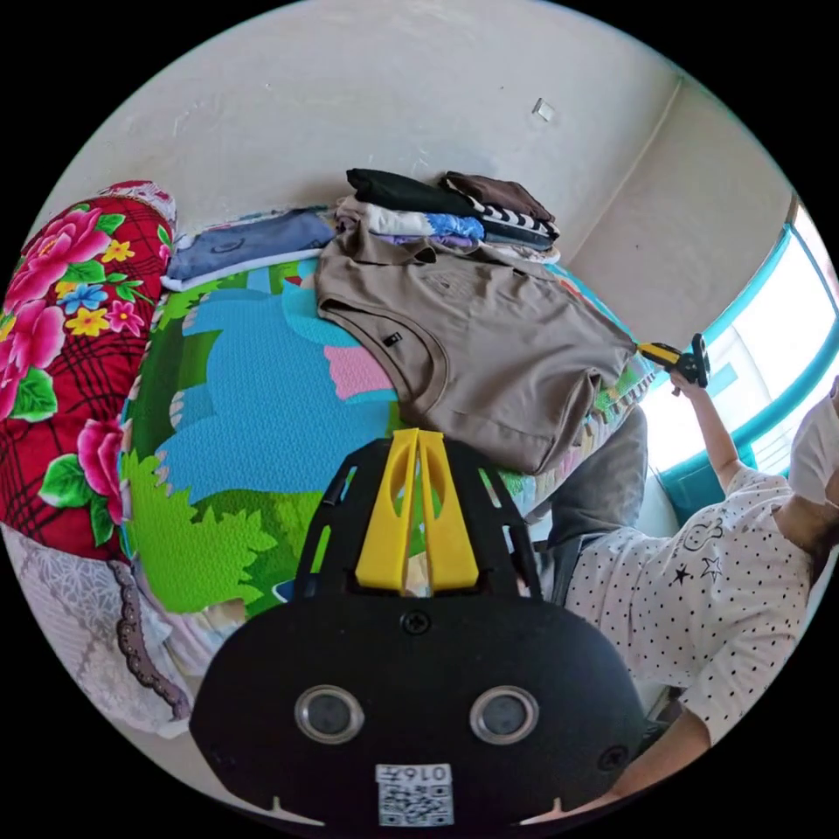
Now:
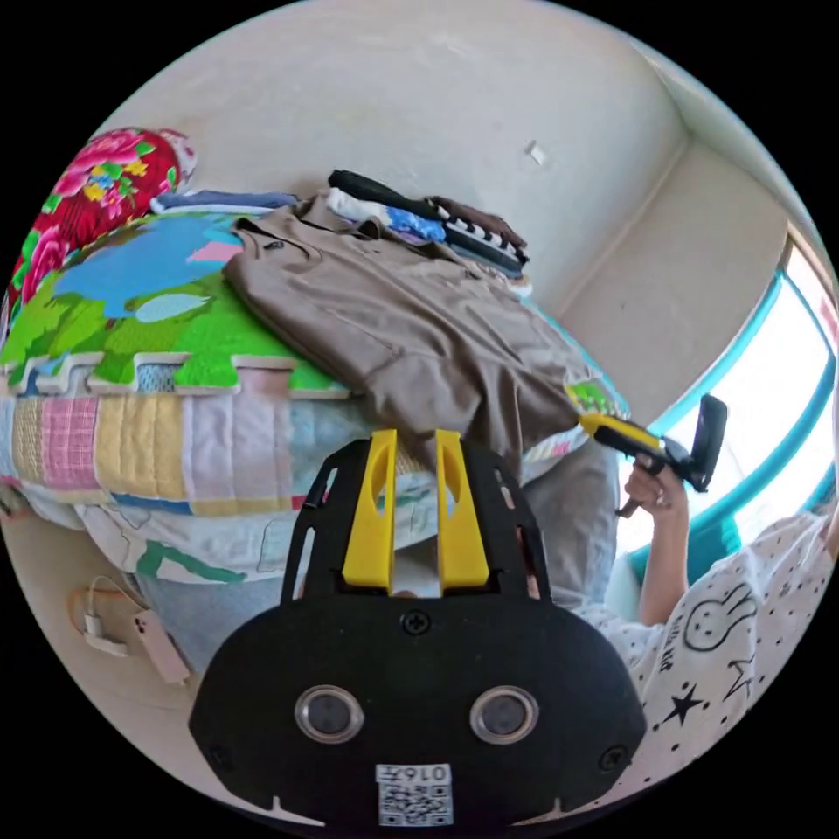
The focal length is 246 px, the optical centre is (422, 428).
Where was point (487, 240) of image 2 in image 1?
[521, 225]
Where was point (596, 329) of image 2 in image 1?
[613, 270]
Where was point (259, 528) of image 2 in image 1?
hidden
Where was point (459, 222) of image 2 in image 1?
[493, 212]
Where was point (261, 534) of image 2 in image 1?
hidden
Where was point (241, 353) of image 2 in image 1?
hidden
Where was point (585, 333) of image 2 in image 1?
[603, 274]
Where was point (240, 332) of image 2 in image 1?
hidden
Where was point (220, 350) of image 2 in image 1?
hidden
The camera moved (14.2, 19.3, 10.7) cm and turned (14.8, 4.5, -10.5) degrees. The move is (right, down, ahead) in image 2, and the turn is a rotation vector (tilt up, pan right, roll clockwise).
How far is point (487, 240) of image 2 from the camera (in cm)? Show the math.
Match in image 1: (521, 225)
Lens distortion: too large to triangulate
Depth: about 63.2 cm
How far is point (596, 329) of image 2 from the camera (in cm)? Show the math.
Match in image 1: (613, 270)
Lens distortion: too large to triangulate
Depth: about 137.3 cm
